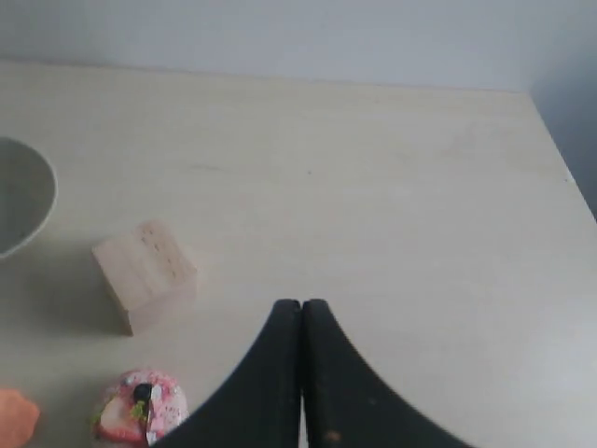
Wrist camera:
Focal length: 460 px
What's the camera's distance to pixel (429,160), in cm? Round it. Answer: 57 cm
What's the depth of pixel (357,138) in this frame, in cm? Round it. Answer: 57 cm
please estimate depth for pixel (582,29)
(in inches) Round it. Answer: 23 in
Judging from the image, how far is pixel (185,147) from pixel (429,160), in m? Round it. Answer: 0.30 m
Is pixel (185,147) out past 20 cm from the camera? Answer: Yes
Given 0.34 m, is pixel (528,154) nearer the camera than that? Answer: No
